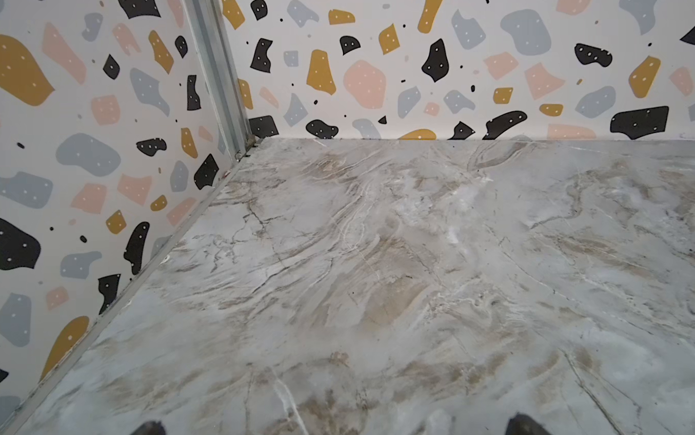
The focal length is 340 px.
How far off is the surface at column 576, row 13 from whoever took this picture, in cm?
40.2
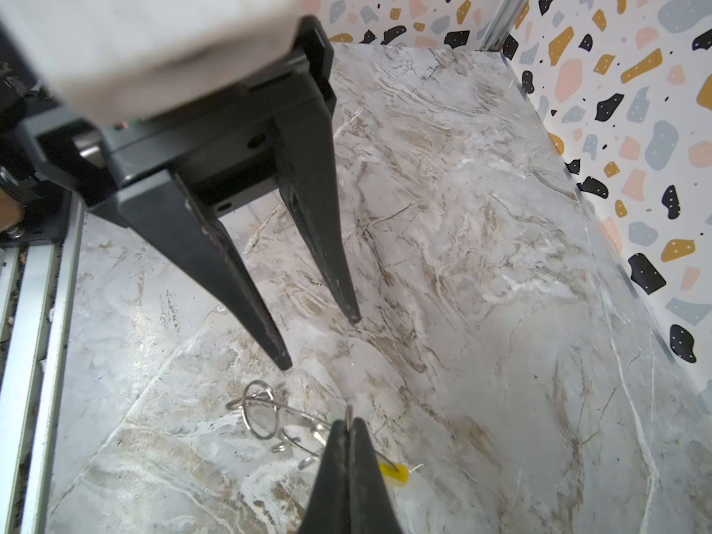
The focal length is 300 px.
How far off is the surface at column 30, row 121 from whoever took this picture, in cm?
8.4
